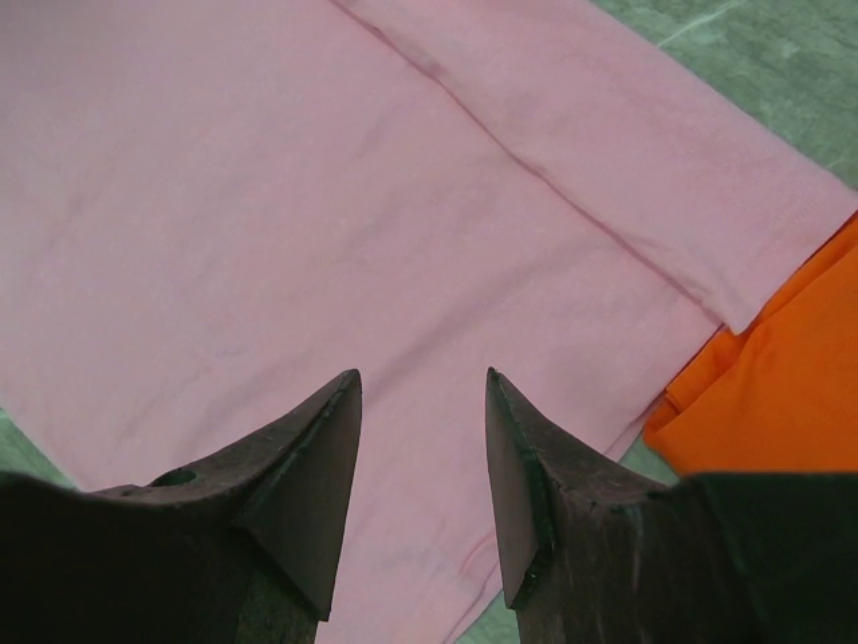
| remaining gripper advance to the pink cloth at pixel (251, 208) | 0.156 metres |
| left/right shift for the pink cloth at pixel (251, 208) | 0.102 metres to the left |
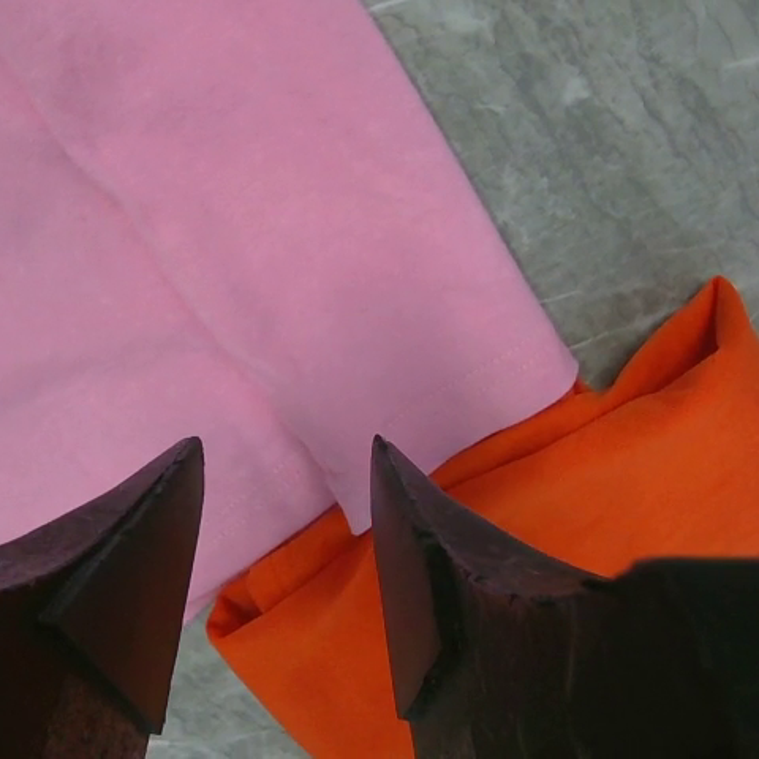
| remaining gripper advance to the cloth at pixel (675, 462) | 0.018 metres |
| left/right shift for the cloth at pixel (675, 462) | 0.116 metres to the right |
